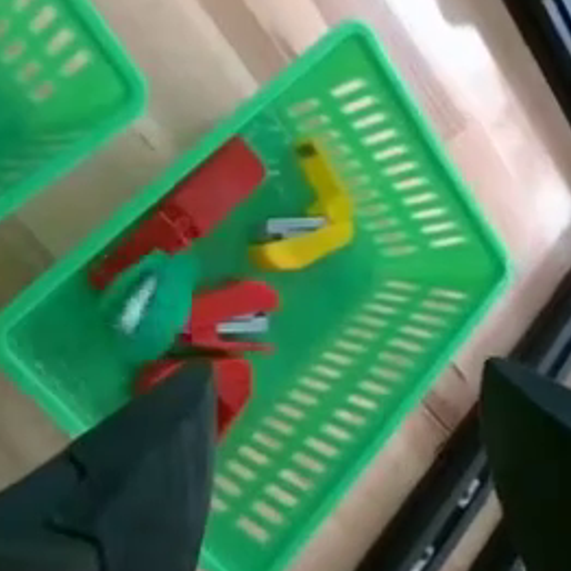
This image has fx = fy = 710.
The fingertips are 16.0 cm off the work surface.
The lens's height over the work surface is 24.6 cm.
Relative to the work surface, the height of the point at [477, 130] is 0.0 cm.
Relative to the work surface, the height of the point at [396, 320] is 2.8 cm.
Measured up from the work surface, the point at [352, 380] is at 3.2 cm.
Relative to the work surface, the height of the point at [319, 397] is 2.5 cm.
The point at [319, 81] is 3.5 cm above the work surface.
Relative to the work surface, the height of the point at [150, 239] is 2.2 cm.
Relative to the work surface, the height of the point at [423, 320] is 3.9 cm.
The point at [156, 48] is 0.0 cm above the work surface.
